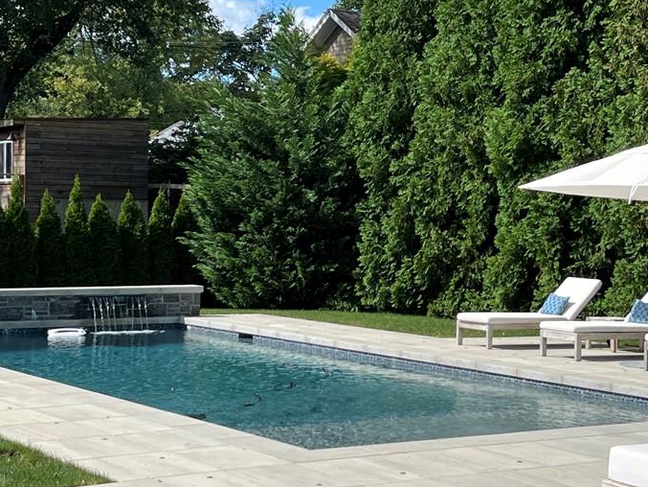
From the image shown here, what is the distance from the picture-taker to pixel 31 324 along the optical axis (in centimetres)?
1965

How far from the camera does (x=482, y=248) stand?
62.9 ft

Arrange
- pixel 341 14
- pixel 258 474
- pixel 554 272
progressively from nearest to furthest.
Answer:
pixel 258 474
pixel 554 272
pixel 341 14

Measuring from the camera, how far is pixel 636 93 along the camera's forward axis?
15993 mm

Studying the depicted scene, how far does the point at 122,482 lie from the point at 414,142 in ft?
45.8

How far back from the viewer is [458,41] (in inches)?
771

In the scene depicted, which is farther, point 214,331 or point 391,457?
point 214,331

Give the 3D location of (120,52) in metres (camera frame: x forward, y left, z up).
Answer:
(35.16, 6.16, 5.78)

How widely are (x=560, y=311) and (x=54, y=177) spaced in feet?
58.7

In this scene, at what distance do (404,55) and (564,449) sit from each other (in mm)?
13689

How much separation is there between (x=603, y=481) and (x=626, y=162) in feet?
23.6

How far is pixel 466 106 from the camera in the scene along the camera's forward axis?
19.5 metres

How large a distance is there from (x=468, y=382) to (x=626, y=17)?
6.34 m

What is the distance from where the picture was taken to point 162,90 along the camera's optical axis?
5107cm

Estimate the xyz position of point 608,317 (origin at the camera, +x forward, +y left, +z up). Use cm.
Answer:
(1575, -390, -102)

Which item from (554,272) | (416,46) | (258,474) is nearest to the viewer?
(258,474)

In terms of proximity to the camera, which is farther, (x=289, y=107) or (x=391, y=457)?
(x=289, y=107)

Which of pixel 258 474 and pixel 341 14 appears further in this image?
pixel 341 14

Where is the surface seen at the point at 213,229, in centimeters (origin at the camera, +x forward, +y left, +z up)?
(2244, 212, 27)

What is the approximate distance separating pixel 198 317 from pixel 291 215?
2.99 metres

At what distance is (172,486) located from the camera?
6.87 metres

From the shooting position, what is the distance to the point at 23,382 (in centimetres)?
1143

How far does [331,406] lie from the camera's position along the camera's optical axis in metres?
11.7
